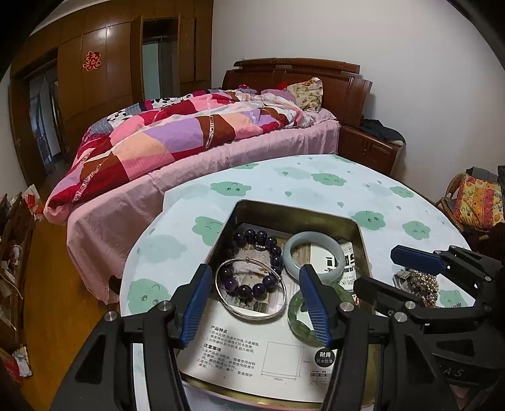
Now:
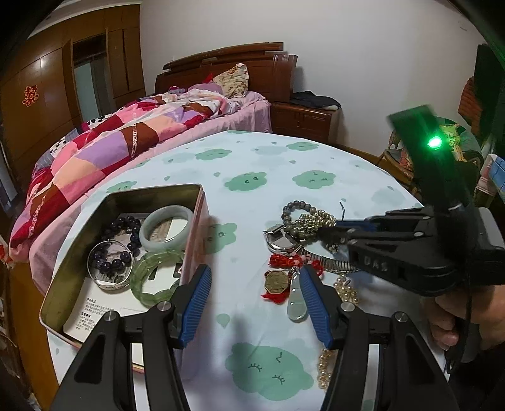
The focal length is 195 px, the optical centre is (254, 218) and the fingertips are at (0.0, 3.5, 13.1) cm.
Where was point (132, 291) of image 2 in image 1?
[290, 327]
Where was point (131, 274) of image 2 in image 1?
[289, 306]
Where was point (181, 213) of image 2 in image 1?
[324, 242]
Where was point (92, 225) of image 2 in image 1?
[224, 235]
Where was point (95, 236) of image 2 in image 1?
[220, 247]
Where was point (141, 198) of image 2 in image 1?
[273, 213]
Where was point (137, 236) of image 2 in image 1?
[281, 259]
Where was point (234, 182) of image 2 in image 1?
[359, 218]
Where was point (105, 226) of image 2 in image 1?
[230, 235]
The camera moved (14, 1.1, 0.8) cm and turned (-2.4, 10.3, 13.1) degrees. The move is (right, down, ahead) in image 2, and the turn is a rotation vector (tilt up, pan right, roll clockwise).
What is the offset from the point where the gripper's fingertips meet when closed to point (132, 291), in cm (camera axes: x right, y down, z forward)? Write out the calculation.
In image 1: (290, 327)
Lens distortion: too large to triangulate
Depth by eye ≈ 14.3 cm
Right of the camera ≈ -11.2 cm
Down from the camera ≈ 6.7 cm
From the fingertips = (right, down, depth) - fingertips = (-11.2, 6.7, 14.3) - (0.0, 3.5, 13.1) = (-11.2, 3.2, 1.2) cm
Between the fingers? no
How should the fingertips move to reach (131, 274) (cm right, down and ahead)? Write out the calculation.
In image 1: (289, 306)
Lens distortion: too large to triangulate
Depth by eye ≈ 15.5 cm
Right of the camera ≈ -11.9 cm
Down from the camera ≈ 5.5 cm
From the fingertips = (right, down, depth) - fingertips = (-11.9, 5.5, 15.5) - (0.0, 3.5, 13.1) = (-11.9, 2.0, 2.4) cm
Between the fingers? no
